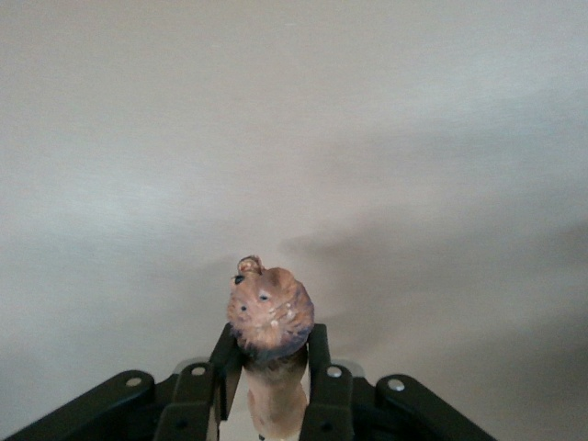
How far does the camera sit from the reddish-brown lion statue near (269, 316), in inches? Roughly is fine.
Roughly 5 in

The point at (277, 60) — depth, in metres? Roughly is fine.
Roughly 0.22 m

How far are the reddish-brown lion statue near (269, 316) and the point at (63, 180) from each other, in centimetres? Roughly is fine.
Roughly 19 cm

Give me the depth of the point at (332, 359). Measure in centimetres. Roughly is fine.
Roughly 25 cm

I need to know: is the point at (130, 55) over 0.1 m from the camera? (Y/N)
Y

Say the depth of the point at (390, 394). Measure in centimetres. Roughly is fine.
Roughly 11 cm

